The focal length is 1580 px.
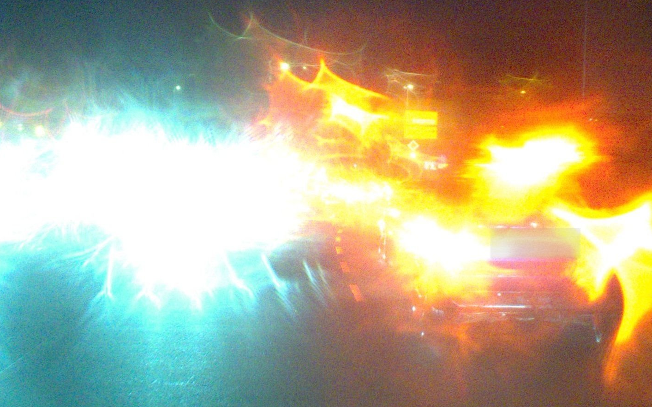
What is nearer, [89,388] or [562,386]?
[89,388]

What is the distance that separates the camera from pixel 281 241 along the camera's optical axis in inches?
1872

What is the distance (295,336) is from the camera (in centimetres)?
1516

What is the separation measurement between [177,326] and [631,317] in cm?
490

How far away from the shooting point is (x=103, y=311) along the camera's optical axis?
17.4 m

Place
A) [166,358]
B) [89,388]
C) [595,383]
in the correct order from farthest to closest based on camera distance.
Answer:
[166,358], [595,383], [89,388]

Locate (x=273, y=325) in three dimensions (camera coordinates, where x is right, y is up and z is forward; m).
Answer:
(-0.54, -1.24, 16.18)

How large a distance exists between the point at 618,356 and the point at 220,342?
3.77 metres

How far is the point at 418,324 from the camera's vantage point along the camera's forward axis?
503 inches

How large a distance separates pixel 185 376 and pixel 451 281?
2317 millimetres

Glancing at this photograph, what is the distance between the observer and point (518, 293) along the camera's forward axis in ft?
42.0

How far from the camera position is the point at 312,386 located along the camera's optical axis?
11.8m

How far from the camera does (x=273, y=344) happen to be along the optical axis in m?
14.9

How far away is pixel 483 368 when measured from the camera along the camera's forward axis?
12.8 metres

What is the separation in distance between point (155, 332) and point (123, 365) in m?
2.73

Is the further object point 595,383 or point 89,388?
point 595,383

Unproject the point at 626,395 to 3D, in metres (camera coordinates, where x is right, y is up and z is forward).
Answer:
(2.16, -1.38, 11.41)

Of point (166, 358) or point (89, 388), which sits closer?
point (89, 388)

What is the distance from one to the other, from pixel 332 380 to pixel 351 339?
2.74 meters

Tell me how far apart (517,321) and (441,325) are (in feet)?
2.02

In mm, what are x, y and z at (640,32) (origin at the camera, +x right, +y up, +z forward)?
(6219, 3357, 31328)

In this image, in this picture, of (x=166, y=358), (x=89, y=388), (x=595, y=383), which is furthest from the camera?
(x=166, y=358)

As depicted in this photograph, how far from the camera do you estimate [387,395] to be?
36.2 ft
